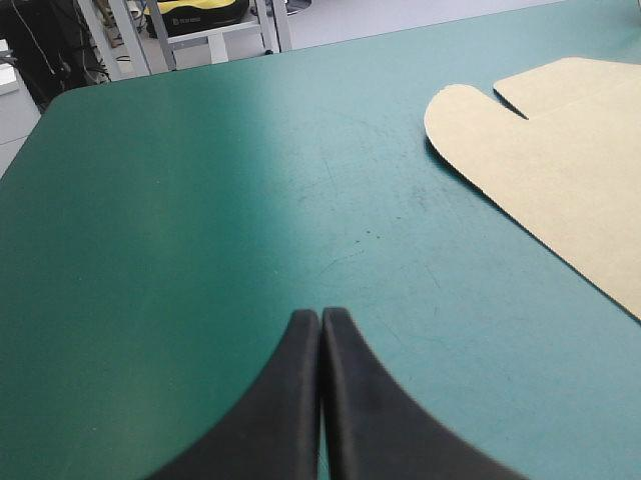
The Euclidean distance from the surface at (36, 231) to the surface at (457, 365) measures 37.8 cm.
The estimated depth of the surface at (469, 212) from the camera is 39.5 cm.
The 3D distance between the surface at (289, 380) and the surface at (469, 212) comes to 33.7 cm.
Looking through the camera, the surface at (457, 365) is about 29.1 cm away.
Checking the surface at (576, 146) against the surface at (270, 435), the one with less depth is the surface at (270, 435).
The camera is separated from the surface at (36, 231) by 45.1 cm.
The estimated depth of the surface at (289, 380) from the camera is 8.4 cm.
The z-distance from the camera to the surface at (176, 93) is 65.6 cm.
